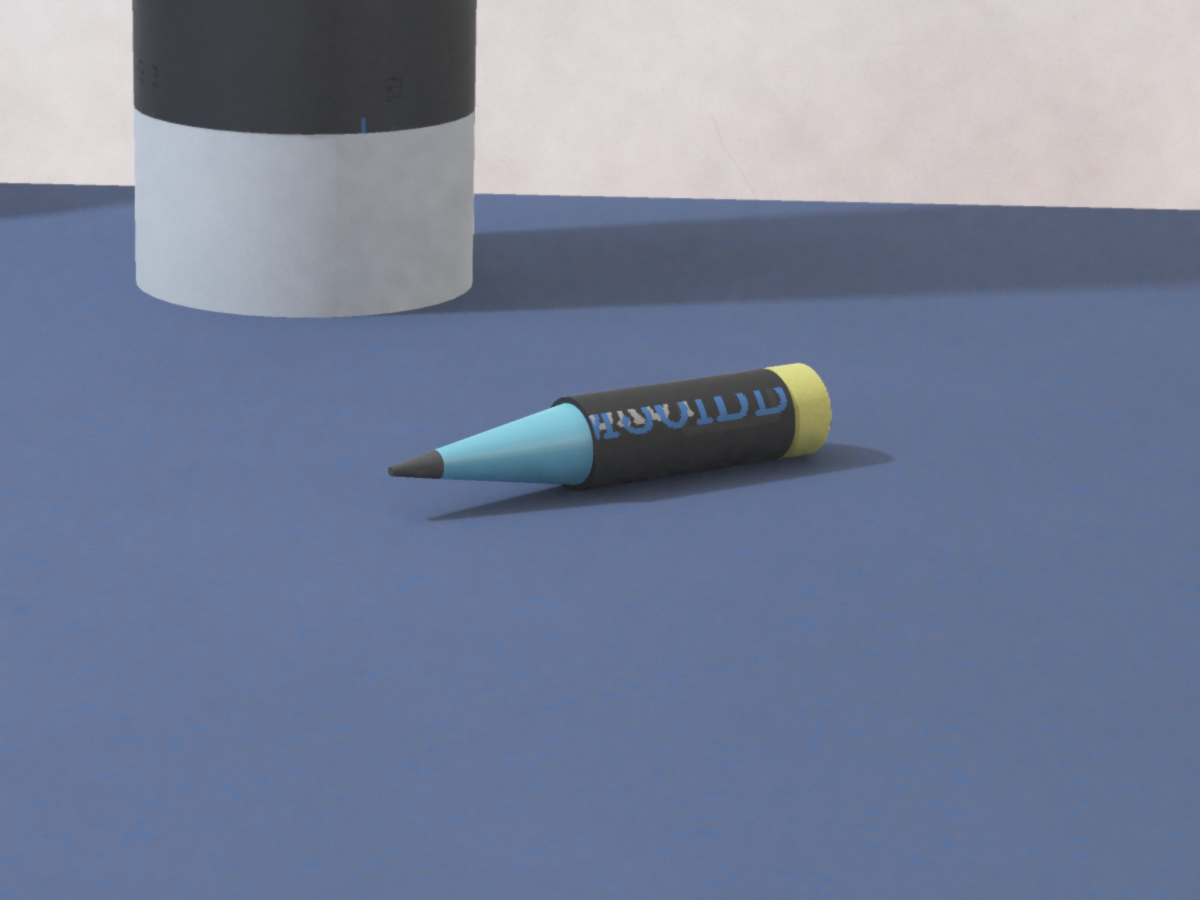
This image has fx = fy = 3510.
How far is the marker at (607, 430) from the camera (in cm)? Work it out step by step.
True size ≈ 1.7 cm
Endpoints: (602, 391), (616, 484)
Size in the image = √((616 - 602)² + (484 - 391)²) = 94 px
Depth = focal length · true size / size in the image = 3510 · 1.7 / 94 = 63.5 cm
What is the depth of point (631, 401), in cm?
63.0
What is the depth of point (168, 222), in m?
0.77
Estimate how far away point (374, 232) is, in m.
0.76
